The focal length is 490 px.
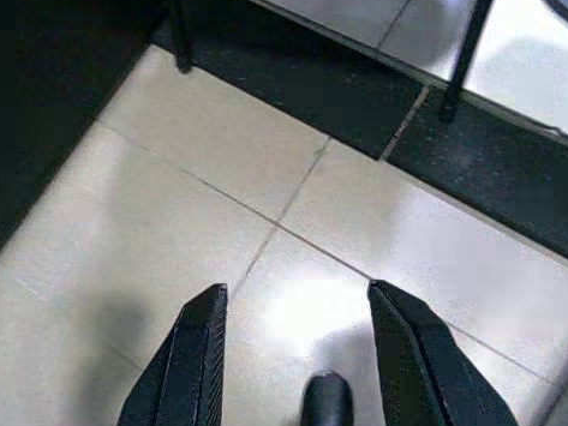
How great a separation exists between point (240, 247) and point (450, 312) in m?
0.299

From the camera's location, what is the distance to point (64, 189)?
780 mm

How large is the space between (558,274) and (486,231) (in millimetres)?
101

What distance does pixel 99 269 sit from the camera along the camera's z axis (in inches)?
28.57

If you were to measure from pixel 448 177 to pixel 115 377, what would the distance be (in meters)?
0.549

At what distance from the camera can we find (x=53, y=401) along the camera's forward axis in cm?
67.1

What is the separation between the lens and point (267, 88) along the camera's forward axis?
30.73 inches

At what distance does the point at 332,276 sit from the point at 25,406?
488 millimetres

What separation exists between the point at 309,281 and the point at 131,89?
1.467ft

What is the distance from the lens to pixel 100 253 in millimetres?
733

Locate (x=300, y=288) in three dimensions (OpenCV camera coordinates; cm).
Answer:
(2.3, 10.7, 68.5)

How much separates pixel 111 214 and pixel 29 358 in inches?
9.87

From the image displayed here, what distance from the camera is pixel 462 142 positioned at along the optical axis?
70.8cm

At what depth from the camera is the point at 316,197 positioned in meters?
0.722

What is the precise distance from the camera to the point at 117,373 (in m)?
0.671

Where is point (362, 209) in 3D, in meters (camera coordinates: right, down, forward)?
(0.110, -0.004, 0.707)

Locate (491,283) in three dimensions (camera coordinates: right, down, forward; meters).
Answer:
(0.271, 0.094, 0.655)

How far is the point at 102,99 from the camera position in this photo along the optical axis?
0.777 metres
